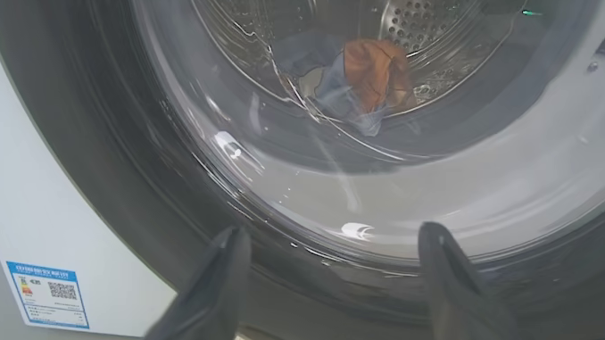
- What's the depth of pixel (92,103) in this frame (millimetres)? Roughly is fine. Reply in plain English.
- Depth: 292 millimeters.
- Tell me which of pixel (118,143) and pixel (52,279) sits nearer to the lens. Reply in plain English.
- Pixel (118,143) is closest.
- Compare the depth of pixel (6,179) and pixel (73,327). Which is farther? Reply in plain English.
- It's pixel (73,327).
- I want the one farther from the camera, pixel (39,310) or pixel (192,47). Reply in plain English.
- pixel (39,310)
